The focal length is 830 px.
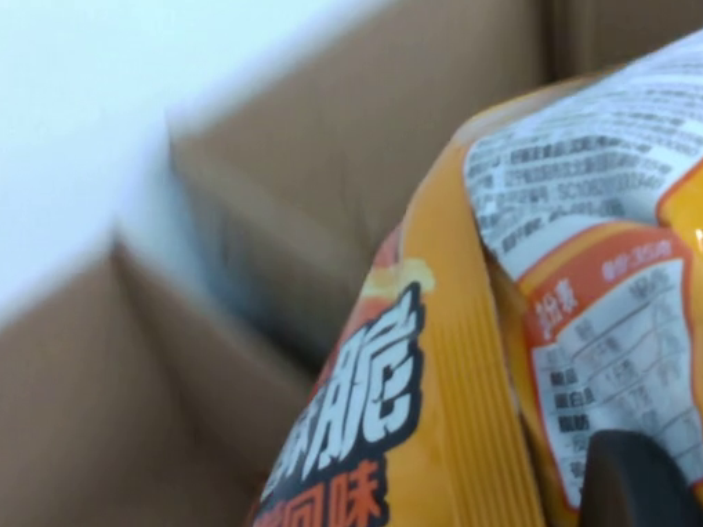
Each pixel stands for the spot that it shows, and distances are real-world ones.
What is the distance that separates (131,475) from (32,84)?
0.23 meters

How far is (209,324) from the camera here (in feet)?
1.26

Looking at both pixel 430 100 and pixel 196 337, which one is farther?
pixel 430 100

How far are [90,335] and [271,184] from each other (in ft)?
0.41

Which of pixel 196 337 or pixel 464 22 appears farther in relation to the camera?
pixel 464 22

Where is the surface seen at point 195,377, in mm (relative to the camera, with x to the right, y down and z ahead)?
(-83, 60, 439)

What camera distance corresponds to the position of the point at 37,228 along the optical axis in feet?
1.32

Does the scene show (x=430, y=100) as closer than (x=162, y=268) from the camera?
No

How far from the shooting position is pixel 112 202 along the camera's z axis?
42.2 cm

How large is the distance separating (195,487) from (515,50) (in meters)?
0.33

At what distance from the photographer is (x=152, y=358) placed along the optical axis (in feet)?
1.49

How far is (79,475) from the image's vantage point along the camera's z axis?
451 mm

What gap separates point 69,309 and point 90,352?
2.9cm

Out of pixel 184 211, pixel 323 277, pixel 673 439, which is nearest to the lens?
pixel 673 439

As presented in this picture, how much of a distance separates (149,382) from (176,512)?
0.257 feet

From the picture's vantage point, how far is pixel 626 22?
1.611ft

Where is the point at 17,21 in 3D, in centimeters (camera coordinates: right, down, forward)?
(-14.3, -10.4, 36.0)

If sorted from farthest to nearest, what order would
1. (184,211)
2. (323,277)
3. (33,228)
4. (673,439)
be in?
(184,211)
(33,228)
(323,277)
(673,439)

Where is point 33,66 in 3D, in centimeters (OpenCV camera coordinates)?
(-14.1, -8.7, 37.1)

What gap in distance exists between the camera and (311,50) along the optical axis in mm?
448

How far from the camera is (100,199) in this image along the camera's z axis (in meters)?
0.42

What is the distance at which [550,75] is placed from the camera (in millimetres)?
557

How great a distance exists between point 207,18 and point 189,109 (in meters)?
0.05
